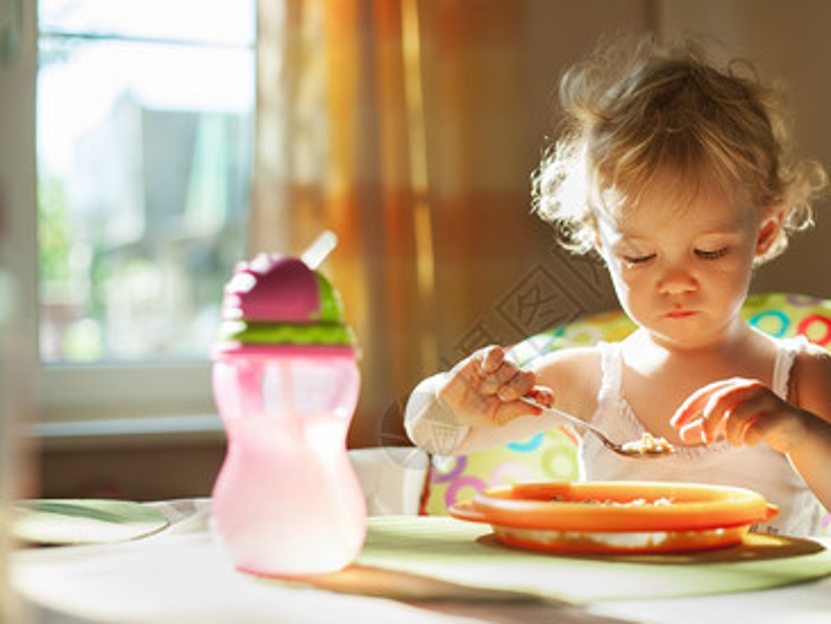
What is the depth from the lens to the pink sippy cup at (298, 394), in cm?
69.7
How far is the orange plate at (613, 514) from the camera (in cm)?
80.3
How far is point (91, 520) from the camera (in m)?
0.929
